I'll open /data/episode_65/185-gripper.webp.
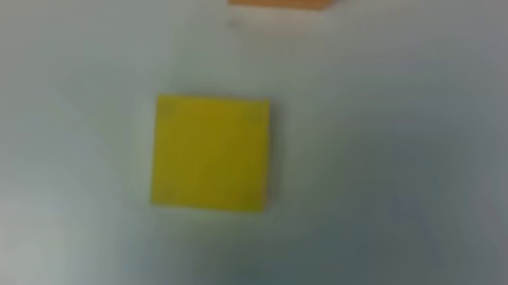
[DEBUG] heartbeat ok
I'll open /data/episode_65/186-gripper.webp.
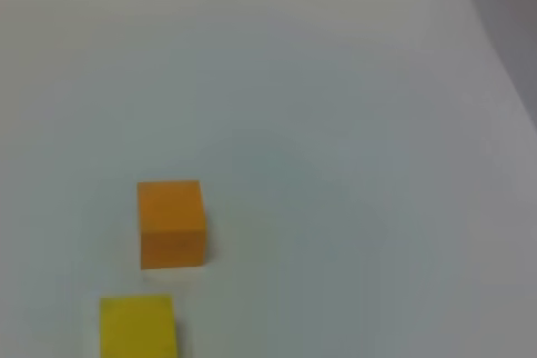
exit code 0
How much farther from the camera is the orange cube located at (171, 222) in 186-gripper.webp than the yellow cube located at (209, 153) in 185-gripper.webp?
16.5 cm
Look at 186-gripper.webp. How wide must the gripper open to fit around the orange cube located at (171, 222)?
About 4.1 cm
